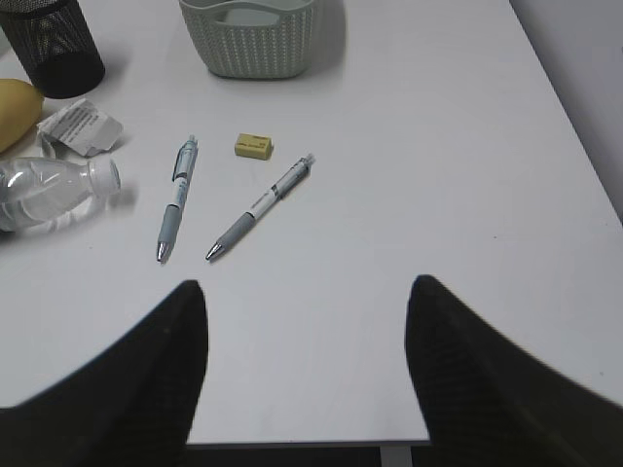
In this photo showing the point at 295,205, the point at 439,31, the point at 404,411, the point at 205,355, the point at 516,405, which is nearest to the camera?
the point at 516,405

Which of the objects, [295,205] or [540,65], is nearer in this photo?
[295,205]

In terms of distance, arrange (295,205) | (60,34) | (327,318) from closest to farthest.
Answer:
(327,318)
(295,205)
(60,34)

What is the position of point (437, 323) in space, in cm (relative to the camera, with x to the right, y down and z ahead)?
(2.5, 2.2, 9.7)

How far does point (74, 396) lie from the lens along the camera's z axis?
71mm

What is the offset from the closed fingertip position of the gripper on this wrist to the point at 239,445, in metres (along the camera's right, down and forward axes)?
(-0.046, 0.123, 0.189)

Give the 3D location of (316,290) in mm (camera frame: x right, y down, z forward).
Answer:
(3, 60, 376)

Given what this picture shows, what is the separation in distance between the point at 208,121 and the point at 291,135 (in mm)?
90

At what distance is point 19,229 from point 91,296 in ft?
0.338

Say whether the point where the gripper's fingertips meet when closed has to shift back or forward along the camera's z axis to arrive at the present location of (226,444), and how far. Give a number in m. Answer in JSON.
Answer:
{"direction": "forward", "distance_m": 0.188}

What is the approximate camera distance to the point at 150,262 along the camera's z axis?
0.394 metres

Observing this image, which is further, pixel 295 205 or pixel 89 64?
pixel 89 64

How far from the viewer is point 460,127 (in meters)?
0.489

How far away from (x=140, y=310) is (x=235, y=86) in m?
0.279

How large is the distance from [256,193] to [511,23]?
0.404 metres

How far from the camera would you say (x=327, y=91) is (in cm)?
52.7

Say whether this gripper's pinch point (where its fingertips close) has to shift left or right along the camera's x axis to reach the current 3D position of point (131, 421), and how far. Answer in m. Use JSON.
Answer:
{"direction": "left", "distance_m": 0.026}

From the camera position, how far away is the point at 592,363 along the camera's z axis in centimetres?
34.0

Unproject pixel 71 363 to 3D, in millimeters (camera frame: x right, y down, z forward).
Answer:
(-172, 106, 343)

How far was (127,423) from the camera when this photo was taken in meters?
0.071

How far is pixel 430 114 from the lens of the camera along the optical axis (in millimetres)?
502

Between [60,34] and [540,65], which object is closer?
[60,34]

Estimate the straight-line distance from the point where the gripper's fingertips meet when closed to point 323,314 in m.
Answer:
0.248

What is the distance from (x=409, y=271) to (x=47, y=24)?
1.353 ft

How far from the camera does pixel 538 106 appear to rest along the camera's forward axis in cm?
50.6

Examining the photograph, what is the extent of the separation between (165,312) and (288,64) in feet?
1.513

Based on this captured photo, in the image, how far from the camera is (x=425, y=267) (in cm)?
38.8
